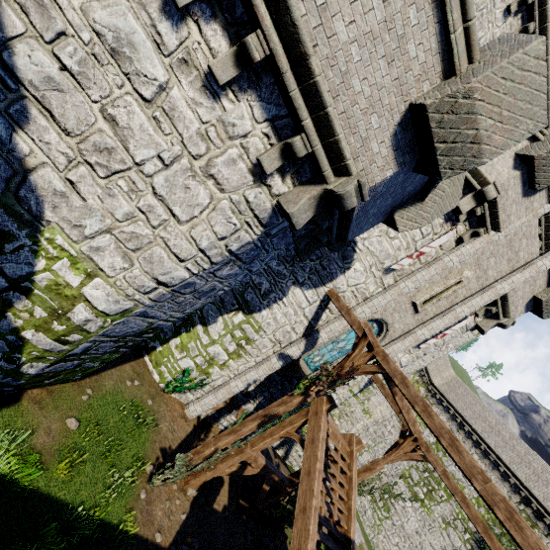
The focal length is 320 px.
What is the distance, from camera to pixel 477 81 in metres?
4.72

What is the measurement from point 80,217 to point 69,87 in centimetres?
190

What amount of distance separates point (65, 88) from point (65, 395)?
7.34 metres

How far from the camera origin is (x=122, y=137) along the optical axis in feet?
15.9

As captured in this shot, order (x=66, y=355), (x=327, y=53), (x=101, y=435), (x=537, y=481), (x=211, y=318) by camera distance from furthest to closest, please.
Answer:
1. (x=537, y=481)
2. (x=211, y=318)
3. (x=101, y=435)
4. (x=66, y=355)
5. (x=327, y=53)

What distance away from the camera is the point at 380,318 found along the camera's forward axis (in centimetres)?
1348

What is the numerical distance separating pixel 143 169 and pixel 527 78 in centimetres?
606

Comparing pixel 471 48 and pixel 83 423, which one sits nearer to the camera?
pixel 471 48

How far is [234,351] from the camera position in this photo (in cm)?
1256

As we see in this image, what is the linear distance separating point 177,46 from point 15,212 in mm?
3586

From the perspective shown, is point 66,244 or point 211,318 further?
point 211,318

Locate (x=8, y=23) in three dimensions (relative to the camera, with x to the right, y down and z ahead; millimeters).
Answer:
(-3417, -3217, 3964)

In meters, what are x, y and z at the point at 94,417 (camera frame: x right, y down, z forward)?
(-5.01, 3.97, 8.58)

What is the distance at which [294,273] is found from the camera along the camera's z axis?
12.4 metres

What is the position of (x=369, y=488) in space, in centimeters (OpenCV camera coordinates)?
(930, 2115, 3153)

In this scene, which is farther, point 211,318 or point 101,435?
point 211,318

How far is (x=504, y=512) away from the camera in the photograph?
5647 mm

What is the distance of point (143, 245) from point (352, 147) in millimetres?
4039

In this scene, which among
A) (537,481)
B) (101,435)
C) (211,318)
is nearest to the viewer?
(101,435)

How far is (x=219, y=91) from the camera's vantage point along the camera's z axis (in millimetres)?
4905

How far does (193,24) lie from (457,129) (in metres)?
4.26

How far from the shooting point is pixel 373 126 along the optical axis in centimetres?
531

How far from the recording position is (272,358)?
1277cm
